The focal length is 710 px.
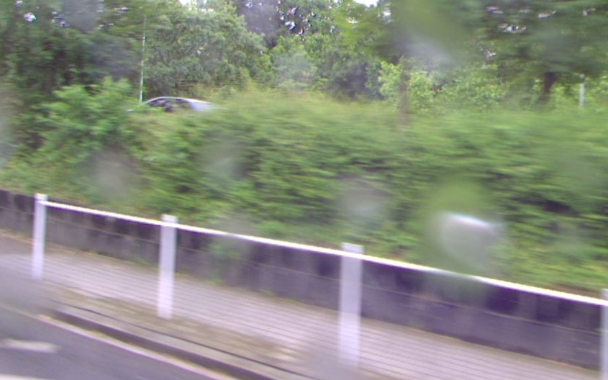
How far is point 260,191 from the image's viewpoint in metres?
9.62

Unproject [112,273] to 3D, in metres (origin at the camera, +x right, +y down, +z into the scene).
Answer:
(-2.29, 0.98, 8.93)

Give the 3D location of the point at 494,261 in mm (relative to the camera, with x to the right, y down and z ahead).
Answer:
(1973, 713, 7143)

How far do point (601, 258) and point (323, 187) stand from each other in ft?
10.8

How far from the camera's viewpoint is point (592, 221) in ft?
22.9

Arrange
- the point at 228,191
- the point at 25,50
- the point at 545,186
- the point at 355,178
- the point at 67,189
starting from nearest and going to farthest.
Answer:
1. the point at 545,186
2. the point at 355,178
3. the point at 228,191
4. the point at 67,189
5. the point at 25,50

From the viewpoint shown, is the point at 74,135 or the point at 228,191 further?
the point at 74,135

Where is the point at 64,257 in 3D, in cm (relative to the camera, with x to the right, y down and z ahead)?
(-313, 86, 985)

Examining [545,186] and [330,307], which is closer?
[545,186]

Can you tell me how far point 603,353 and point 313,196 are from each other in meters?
3.78

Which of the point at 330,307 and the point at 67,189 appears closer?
the point at 330,307

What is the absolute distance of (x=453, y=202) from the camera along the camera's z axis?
26.4ft

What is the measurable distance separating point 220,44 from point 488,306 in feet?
148

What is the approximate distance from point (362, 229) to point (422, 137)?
1228 millimetres

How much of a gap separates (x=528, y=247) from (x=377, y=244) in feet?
5.59

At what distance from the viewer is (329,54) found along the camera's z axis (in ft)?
207

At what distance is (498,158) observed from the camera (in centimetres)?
762

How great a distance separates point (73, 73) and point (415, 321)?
9.73 metres

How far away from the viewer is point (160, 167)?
10.3 meters

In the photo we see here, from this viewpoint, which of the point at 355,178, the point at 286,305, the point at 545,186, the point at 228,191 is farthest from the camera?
the point at 228,191

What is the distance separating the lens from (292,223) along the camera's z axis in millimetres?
8741

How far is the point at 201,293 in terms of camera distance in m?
8.22

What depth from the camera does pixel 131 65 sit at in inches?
554
